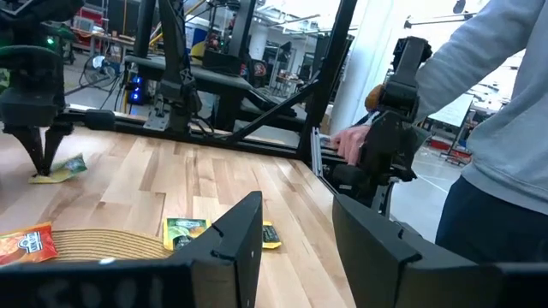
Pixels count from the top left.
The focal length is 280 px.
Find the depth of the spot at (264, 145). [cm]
83.1cm.
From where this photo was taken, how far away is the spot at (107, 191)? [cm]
43.9cm.
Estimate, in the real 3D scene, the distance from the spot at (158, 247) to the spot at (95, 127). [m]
0.276m.
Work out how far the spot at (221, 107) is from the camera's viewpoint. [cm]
109.3cm.
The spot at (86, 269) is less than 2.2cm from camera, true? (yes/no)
No.
